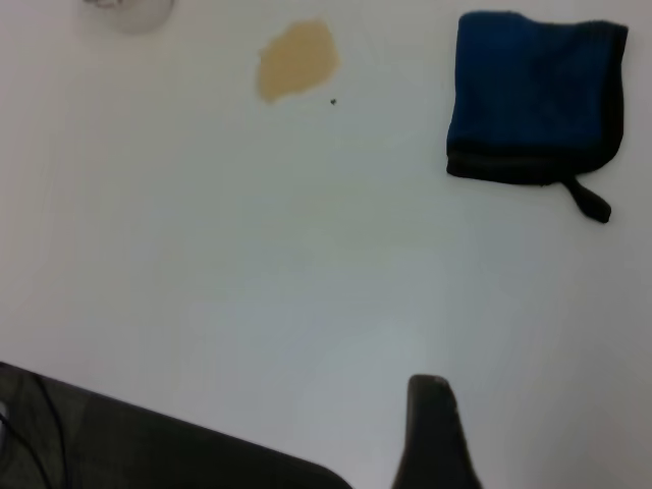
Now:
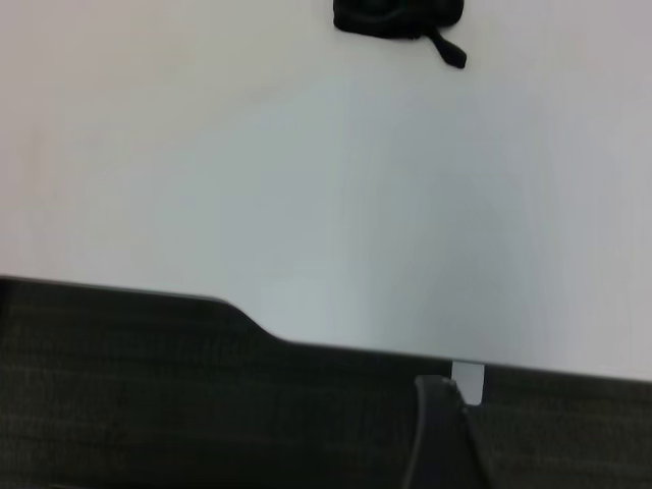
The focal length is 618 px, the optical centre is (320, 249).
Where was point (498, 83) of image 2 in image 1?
out of view
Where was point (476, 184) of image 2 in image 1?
out of view
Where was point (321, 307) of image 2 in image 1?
out of view
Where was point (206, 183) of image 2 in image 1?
[334, 325]
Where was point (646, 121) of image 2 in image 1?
out of view
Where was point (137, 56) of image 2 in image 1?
[279, 165]
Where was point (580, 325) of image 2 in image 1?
out of view
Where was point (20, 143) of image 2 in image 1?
[148, 247]
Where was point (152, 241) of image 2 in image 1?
[267, 383]
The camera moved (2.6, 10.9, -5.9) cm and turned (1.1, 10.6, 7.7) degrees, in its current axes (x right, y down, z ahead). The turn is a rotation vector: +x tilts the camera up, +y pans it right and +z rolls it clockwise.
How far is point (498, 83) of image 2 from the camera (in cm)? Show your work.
Match in image 1: out of view, so can't triangulate
Depth ≈ 46.7 cm
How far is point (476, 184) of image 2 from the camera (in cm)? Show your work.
Match in image 1: out of view, so can't triangulate
Depth ≈ 44.7 cm
